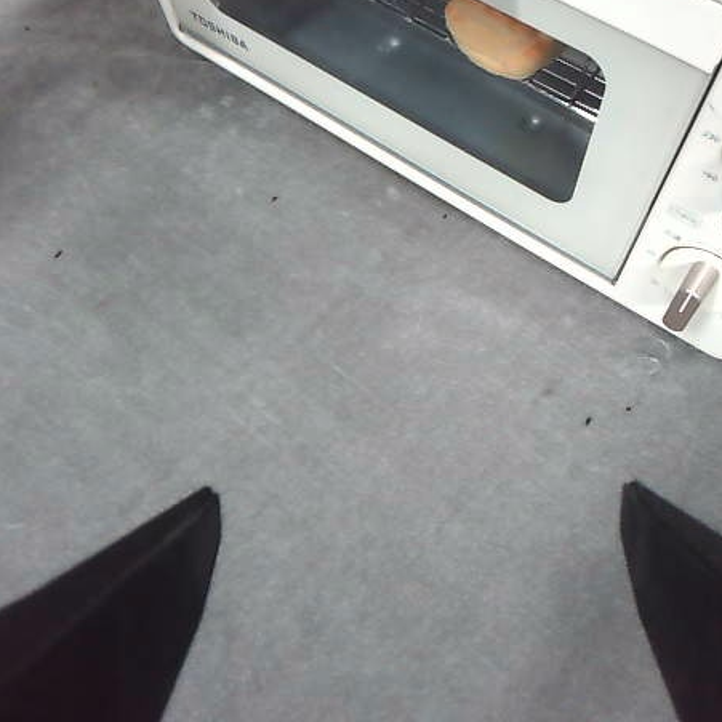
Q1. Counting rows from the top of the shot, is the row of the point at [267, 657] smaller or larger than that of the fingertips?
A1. larger

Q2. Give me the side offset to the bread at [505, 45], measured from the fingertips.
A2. 0.04 metres right

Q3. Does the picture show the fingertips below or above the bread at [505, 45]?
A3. below

